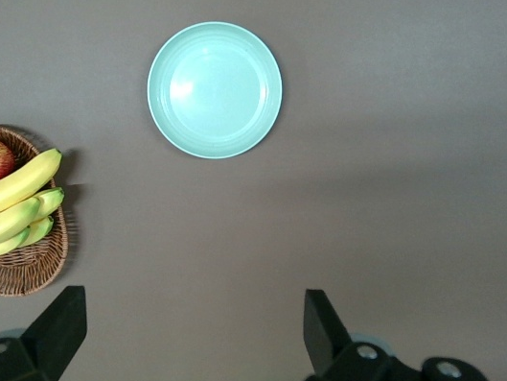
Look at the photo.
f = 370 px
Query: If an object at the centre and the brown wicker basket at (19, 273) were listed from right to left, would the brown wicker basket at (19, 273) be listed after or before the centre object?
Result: After
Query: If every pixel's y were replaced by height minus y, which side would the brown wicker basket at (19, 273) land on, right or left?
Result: Left
